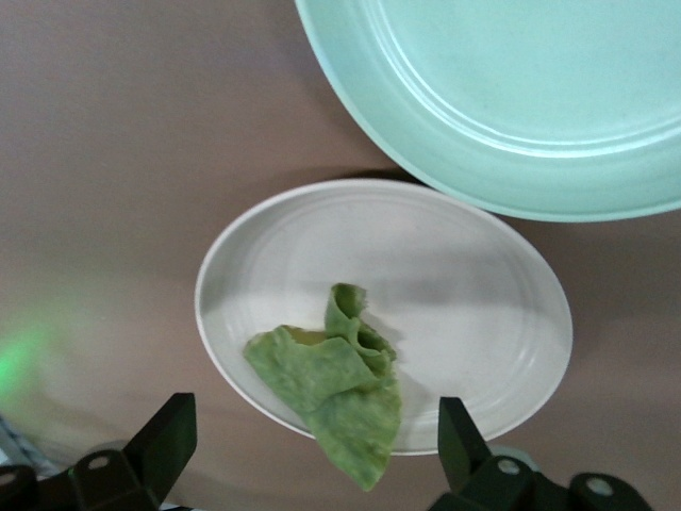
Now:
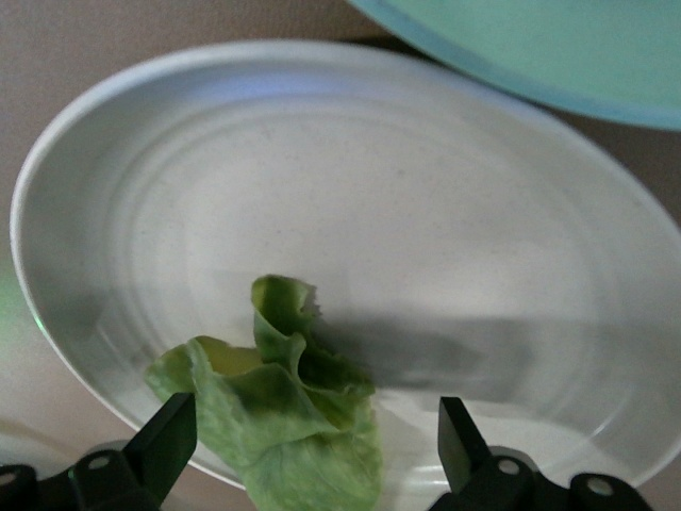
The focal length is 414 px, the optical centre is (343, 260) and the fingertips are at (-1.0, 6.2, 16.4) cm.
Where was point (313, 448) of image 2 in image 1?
[356, 396]
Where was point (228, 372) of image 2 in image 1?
[308, 343]
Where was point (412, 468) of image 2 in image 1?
[418, 412]
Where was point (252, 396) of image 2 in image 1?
[323, 359]
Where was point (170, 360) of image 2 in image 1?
[262, 340]
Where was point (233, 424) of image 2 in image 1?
[305, 382]
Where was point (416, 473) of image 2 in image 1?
[421, 415]
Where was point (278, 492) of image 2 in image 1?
[332, 429]
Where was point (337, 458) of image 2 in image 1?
[373, 402]
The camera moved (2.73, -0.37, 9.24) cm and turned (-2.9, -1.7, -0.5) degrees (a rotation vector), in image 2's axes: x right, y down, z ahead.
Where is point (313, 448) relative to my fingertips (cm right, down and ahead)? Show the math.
In image 1: (356, 396)
Lens distortion: small
With the camera's turn undone = (356, 396) rotated by (2.9, 1.7, 0.5) degrees = (367, 373)
Parallax in y = 373 - 448 = -75 px
Pixels from centre = 373 - 260 = 113 px
Depth = (focal length * move down - pixels from centre * move ahead) / parallax = (414 * (-0.37) - 113 * 9.24) / (-75) = (-153.18 - 1044.12) / (-75) = -1197.3 / (-75) = 16.0 cm
Right of the camera = (x - centre x) * depth / focal length = (313 - 343) * 16.0 / 414 = -1.2 cm
Down from the camera = (y - centre y) * depth / focal length = (448 - 260) * 16.0 / 414 = 7.3 cm
Offset = (right, down, depth) - fingertips = (-1.2, 7.3, 16.0) - (-1.0, 6.2, 16.4) = (-0.2, 1.1, -0.4) cm
Between the fingers? maybe
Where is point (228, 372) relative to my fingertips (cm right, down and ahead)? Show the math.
In image 1: (308, 343)
Lens distortion: small
With the camera's turn undone = (308, 343) rotated by (2.9, 1.7, 0.5) degrees = (320, 321)
Parallax in x = 320 - 228 = 92 px
Pixels from centre = 320 - 343 = -23 px
Depth = (focal length * move right - pixels from centre * move ahead) / parallax = (414 * 2.73 - (-23) * 9.24) / 92 = (1130.22 - (-212.52)) / 92 = 1342.74 / 92 = 14.6 cm
Right of the camera = (x - centre x) * depth / focal length = (228 - 343) * 14.6 / 414 = -4.1 cm
Down from the camera = (y - centre y) * depth / focal length = (372 - 260) * 14.6 / 414 = 3.9 cm
Offset = (right, down, depth) - fingertips = (-4.1, 3.9, 14.6) - (-1.0, 6.2, 16.4) = (-3.1, -2.3, -1.8) cm
Between the fingers? no
